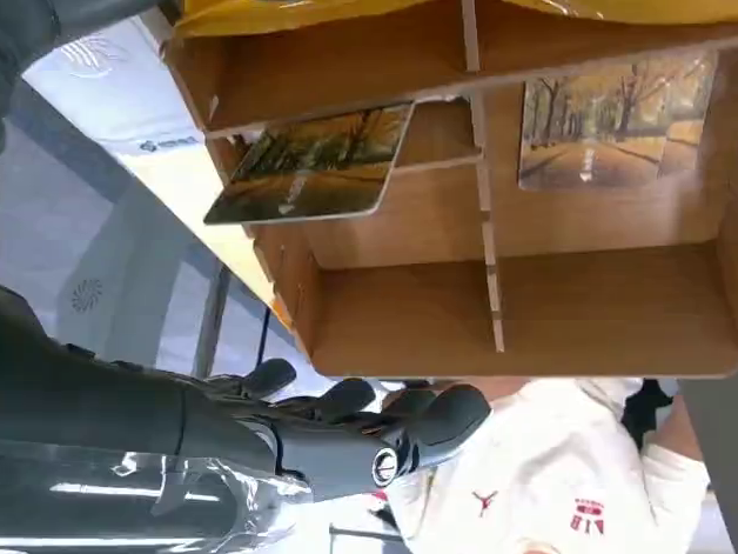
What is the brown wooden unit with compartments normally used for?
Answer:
Storing or displaying things
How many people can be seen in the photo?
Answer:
There is one person, only partly in view.
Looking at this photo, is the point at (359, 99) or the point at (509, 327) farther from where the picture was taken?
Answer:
The point at (509, 327).
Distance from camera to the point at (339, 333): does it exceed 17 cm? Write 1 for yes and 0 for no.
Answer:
1
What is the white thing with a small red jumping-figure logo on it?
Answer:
It is a top worn by a person.
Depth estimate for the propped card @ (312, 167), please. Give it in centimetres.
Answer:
About 15.0 cm.
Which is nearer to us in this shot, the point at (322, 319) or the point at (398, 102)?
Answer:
The point at (398, 102).
